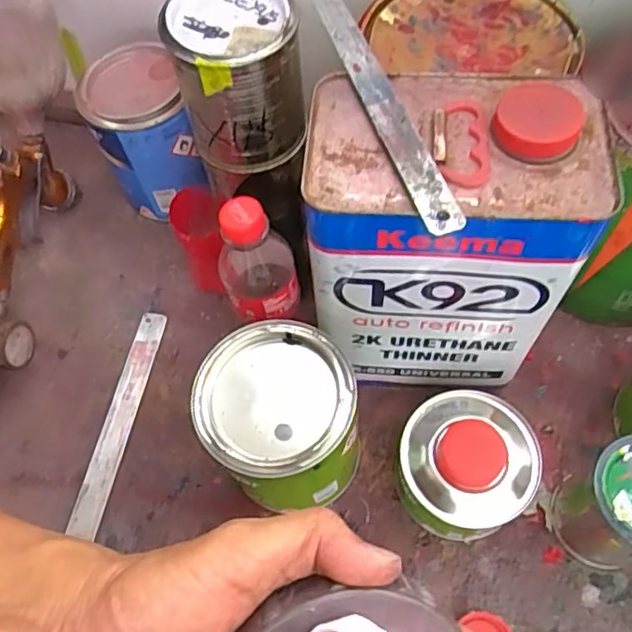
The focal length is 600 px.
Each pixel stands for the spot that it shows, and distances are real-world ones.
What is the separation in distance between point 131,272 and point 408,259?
0.353 m

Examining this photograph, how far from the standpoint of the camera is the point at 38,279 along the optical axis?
0.620 m

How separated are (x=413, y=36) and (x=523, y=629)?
44.5 centimetres

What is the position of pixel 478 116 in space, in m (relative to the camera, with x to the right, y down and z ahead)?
(0.093, -0.114, 0.345)

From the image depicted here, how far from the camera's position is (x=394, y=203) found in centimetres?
31.9

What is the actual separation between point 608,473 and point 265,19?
40.5 cm

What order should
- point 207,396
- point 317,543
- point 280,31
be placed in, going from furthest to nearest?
point 280,31 → point 207,396 → point 317,543

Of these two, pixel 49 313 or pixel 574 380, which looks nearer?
pixel 574 380

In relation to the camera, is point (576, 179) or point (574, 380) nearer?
point (576, 179)

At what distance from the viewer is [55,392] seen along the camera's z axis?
55.3 cm

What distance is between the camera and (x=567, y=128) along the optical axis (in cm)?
31.8

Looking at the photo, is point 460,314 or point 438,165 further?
point 460,314

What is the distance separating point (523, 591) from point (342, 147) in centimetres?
35.4

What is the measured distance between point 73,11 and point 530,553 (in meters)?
0.663

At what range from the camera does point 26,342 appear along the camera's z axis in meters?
0.524

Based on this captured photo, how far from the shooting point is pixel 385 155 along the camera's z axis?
0.333m

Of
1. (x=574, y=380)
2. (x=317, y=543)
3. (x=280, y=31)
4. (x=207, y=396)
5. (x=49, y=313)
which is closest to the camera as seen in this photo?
(x=317, y=543)

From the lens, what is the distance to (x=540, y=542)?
0.467 m

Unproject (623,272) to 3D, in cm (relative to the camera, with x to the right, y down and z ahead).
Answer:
(25.0, -3.5, 48.7)

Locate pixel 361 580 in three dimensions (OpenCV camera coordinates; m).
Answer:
(0.017, 0.100, 0.226)

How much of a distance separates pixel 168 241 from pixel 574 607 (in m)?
0.491

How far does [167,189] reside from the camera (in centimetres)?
59.0

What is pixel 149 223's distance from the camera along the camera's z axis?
2.111ft
